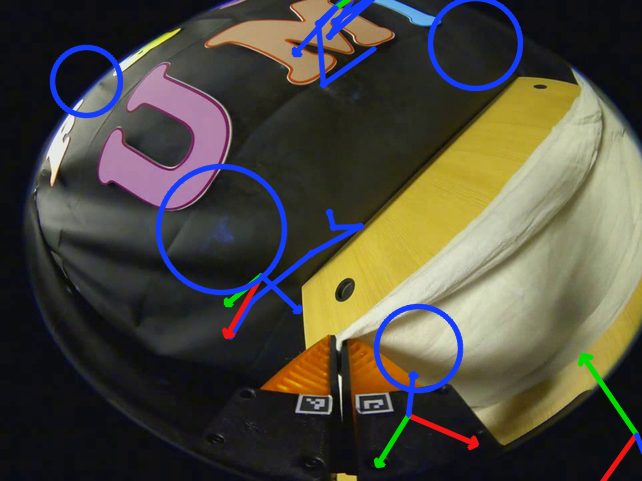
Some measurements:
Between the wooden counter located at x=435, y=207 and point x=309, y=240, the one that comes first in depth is the wooden counter located at x=435, y=207.
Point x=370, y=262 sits 40.6 centimetres from the camera.
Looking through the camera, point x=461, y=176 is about 32.7 centimetres away.
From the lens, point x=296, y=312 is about 59.2 centimetres away.
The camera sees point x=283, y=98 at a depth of 30.9 centimetres.
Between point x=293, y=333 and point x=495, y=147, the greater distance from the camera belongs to point x=293, y=333.
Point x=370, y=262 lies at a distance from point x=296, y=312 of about 31.5 centimetres.
